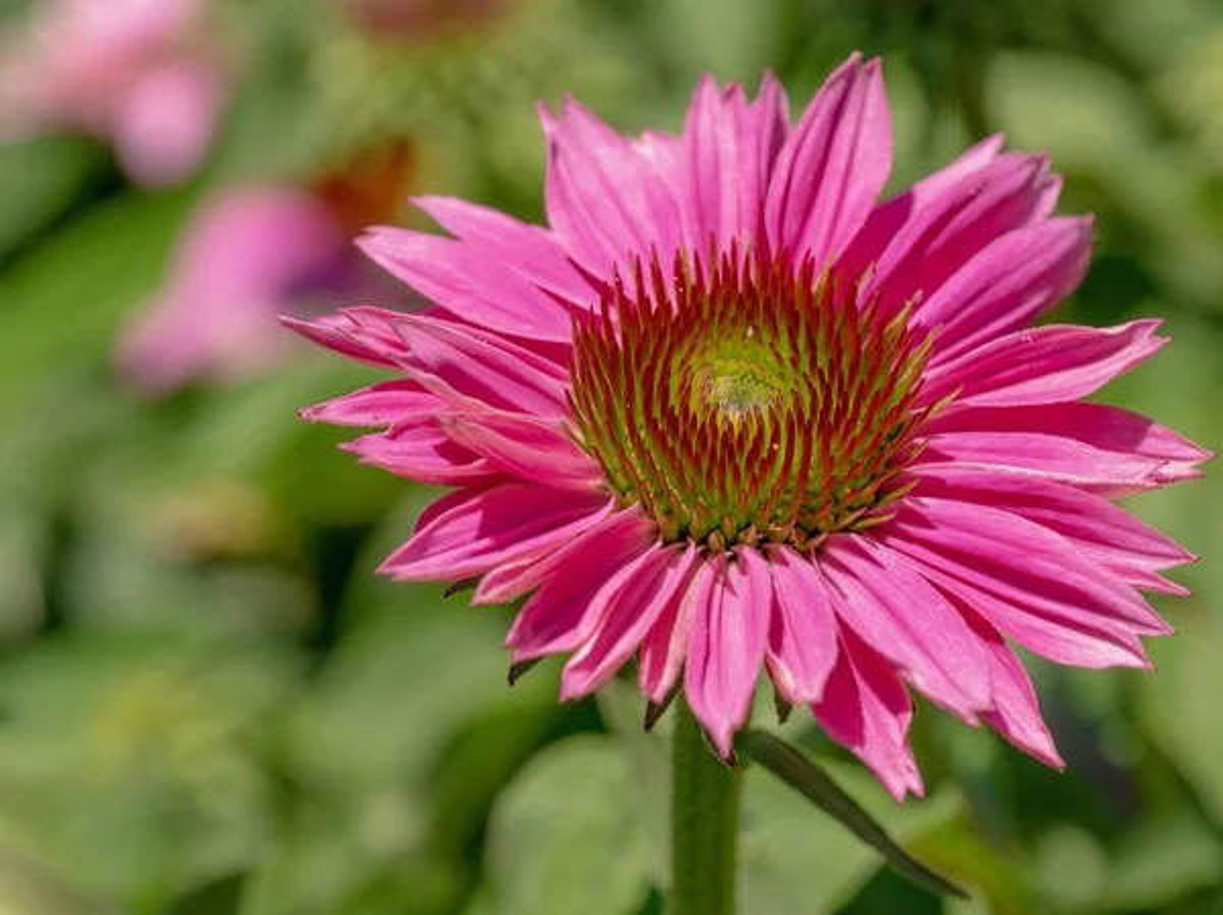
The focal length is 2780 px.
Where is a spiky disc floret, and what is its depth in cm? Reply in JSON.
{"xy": [747, 398], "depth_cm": 25.5}
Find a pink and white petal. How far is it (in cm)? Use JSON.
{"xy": [1024, 581], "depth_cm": 23.1}
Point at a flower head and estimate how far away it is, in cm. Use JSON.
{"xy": [771, 424], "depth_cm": 25.0}
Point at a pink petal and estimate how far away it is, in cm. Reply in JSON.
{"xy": [1067, 445], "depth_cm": 24.0}
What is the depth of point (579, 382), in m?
0.246
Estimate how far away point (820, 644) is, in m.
0.224
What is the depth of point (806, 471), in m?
0.243
